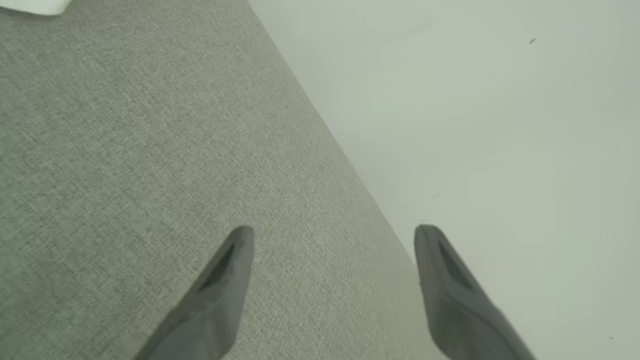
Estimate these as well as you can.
What's the depth to the point at (x=204, y=39) (millimetres)?
Answer: 290 mm
The point at (x=307, y=332) and the point at (x=159, y=180): which is further from the camera?
Answer: the point at (x=307, y=332)
Give me the direct distance from the point at (x=204, y=39) to the point at (x=370, y=279). [millimetres]
Answer: 228 mm
